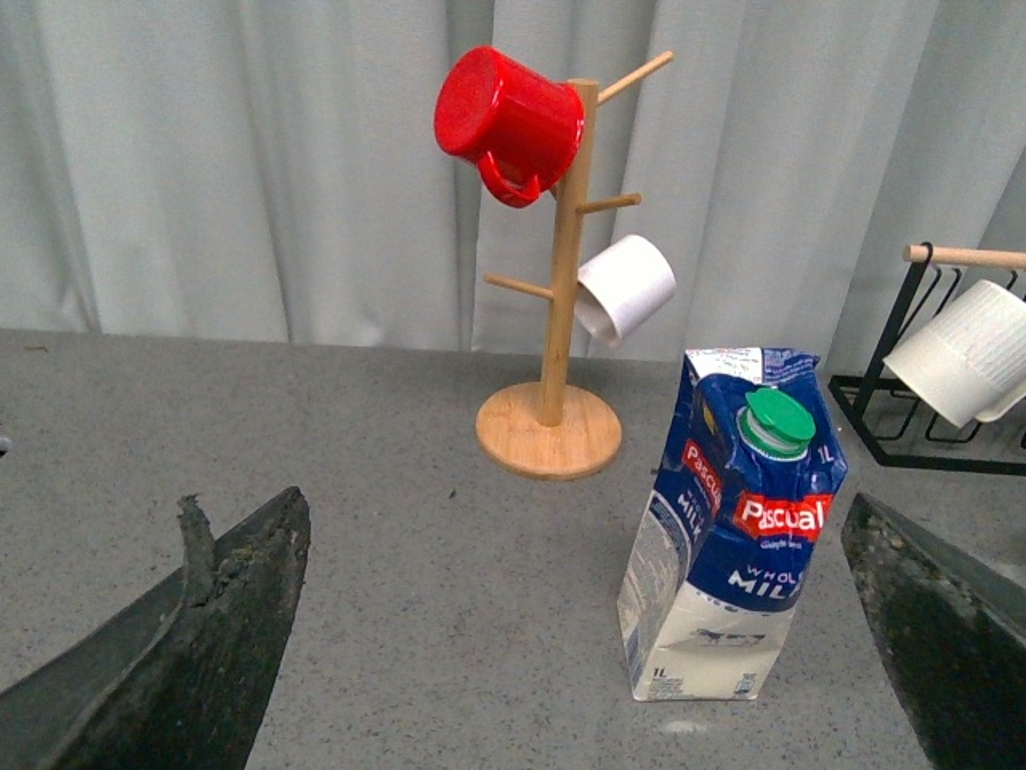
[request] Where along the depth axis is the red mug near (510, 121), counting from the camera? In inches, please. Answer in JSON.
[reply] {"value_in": 14.7}
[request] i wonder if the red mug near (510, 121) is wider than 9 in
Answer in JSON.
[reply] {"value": false}
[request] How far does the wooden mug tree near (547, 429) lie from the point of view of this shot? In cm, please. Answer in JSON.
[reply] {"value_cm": 57.1}
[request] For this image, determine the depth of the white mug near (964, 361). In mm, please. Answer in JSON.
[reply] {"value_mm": 504}
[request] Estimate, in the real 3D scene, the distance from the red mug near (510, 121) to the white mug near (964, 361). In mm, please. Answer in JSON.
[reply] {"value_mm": 406}
